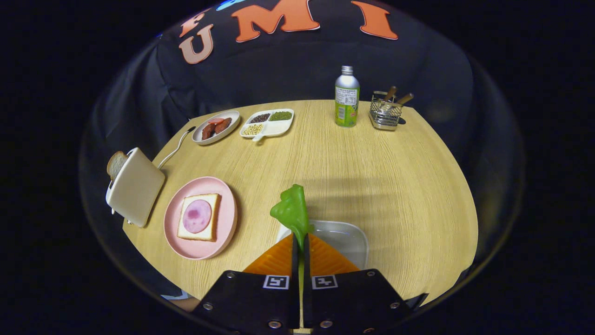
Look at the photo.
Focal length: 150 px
Straight-line distance, the surface at [247, 137] to the surface at [253, 177]?
A) 6.3 inches B) 4.3 inches
A

How big is the depth gap between the surface at [247, 137] and the surface at [253, 177]?
A) 5.0 inches B) 3.2 inches
B

Please report the distance between the lens and the surface at [215, 90].
A) 14.3 inches B) 25.6 inches
B

Measure the straight-line distance from the surface at [371, 142] to the surface at [215, 90].
A) 34.2 inches B) 58.1 inches C) 98.6 inches
A

